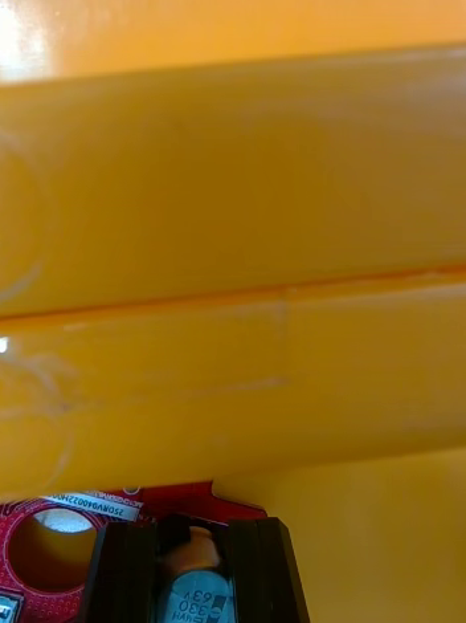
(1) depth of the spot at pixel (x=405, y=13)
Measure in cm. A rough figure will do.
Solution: about 9cm
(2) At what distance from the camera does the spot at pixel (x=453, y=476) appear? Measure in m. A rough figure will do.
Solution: about 0.12m
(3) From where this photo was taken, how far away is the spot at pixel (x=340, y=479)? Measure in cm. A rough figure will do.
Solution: about 12cm
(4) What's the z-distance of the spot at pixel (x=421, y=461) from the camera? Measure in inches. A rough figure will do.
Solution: about 5in
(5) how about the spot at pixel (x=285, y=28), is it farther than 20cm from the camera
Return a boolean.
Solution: false
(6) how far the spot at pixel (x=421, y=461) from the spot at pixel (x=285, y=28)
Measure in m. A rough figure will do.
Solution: about 0.09m
